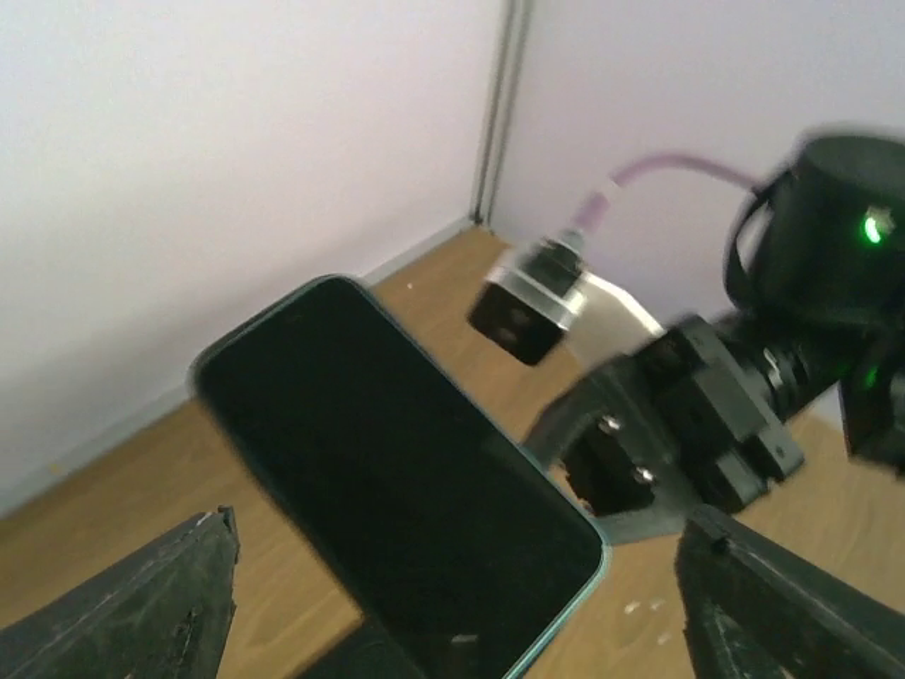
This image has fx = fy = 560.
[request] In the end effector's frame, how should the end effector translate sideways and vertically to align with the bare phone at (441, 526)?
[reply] left by 0.4 cm; down by 5.5 cm
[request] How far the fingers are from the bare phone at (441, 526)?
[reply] 8.3 cm
